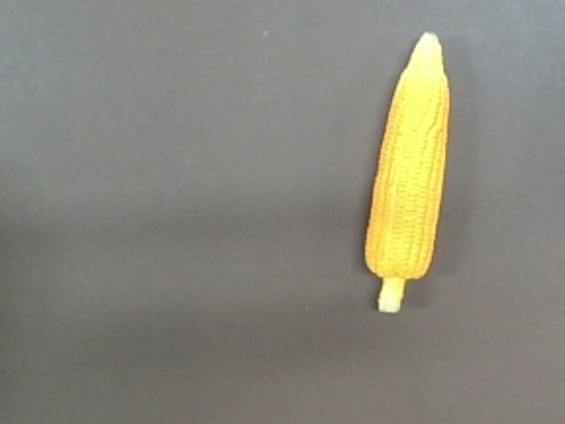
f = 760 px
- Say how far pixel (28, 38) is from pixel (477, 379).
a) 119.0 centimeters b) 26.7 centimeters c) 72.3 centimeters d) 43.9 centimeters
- d)
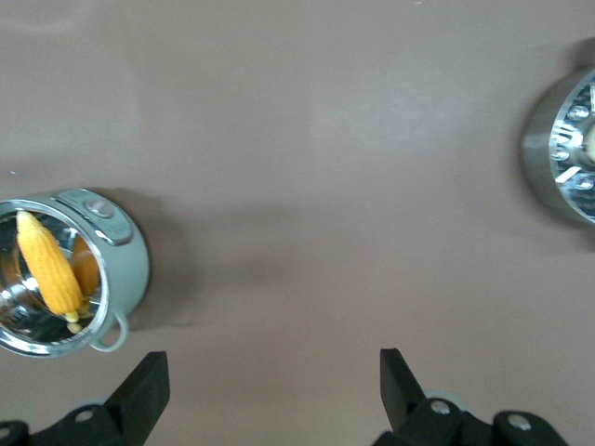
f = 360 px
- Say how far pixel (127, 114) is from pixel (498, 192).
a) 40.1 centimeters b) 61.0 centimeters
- b)
